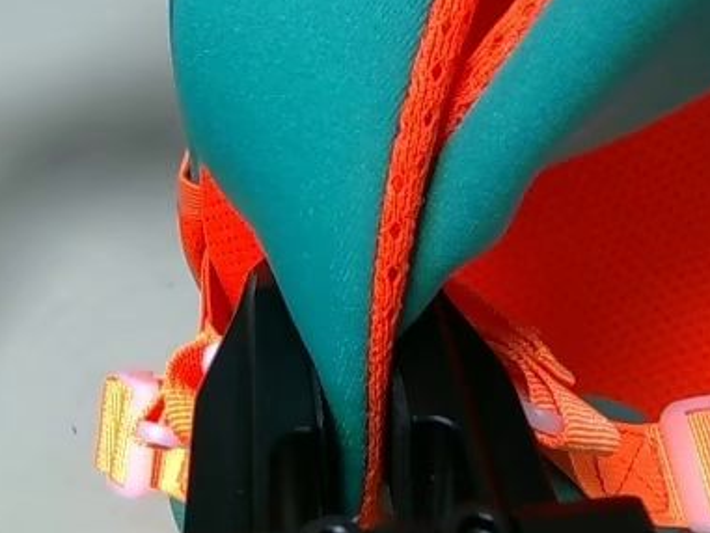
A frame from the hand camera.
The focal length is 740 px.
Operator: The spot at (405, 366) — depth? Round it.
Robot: 0.09 m.
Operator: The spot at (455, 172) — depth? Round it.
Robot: 0.08 m.
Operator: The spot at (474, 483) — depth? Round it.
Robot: 0.08 m.
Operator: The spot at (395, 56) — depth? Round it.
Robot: 0.08 m.
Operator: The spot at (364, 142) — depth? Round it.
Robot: 0.08 m.
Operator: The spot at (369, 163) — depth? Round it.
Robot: 0.08 m.
